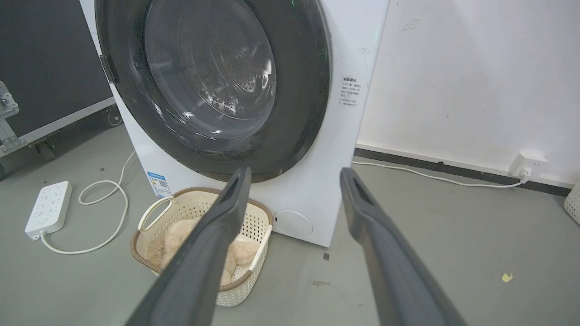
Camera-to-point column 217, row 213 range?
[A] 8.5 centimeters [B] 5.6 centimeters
A
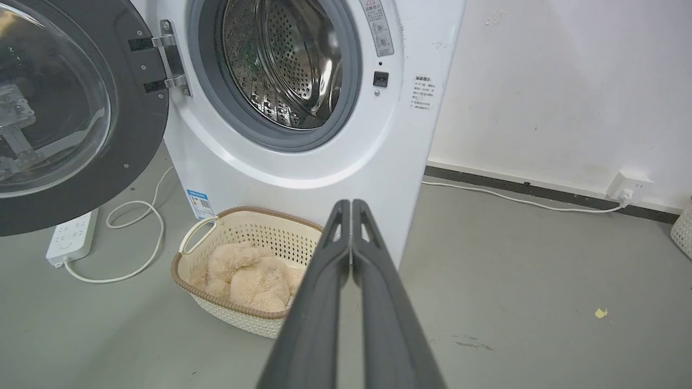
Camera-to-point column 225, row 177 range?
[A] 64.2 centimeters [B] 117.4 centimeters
A
